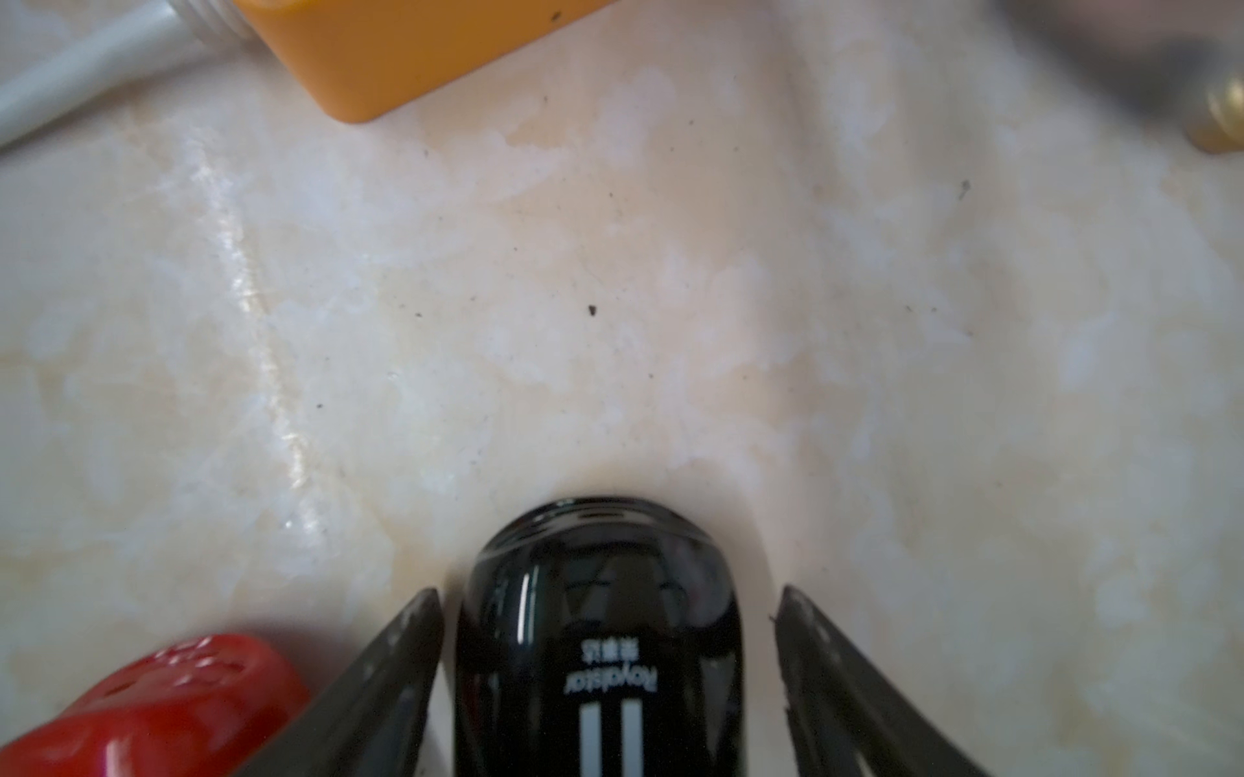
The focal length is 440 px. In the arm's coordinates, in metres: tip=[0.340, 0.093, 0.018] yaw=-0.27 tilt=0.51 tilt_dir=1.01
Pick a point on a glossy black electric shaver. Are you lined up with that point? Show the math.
Glossy black electric shaver: at (598, 645)
Going straight down, the gripper lands at: (610, 620)
Offset right in the picture ≈ -0.005 m
Offset up in the picture ≈ 0.006 m (as if seen from straight overhead; perspective puts the point's pixel below the landing spot)
Picture right, in the arm's axes = (cos(yaw), sin(yaw)) = (cos(-0.27), sin(-0.27)) = (0.964, -0.267)
Picture up, in the arm's axes = (-sin(yaw), cos(yaw)) = (0.267, 0.964)
Move = offset right × picture right + offset up × picture up = -0.005 × (0.964, -0.267) + 0.006 × (0.267, 0.964) = (-0.003, 0.007) m
Target = tip + move = (0.340, 0.093) + (-0.003, 0.007) = (0.337, 0.100) m
Length of the move = √((-0.003)² + 0.007²) = 0.008 m
Lined up (within 0.02 m)? 0.008 < 0.02, so yes
